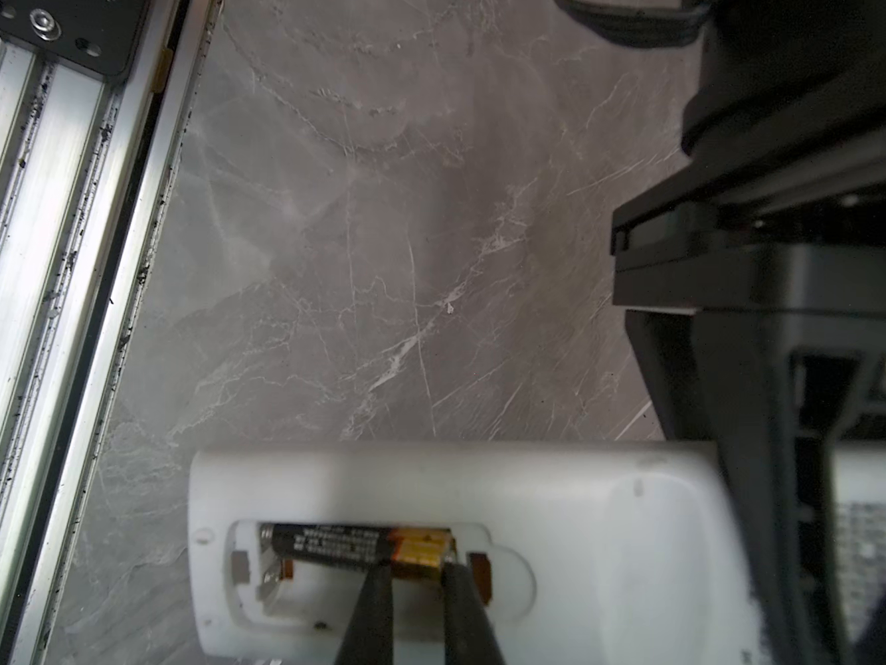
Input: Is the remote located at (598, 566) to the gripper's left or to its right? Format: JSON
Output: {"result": "right"}
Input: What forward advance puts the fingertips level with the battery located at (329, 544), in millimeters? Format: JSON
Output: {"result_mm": 9}
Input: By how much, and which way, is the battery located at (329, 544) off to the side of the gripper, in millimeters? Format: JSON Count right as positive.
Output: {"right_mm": -21}
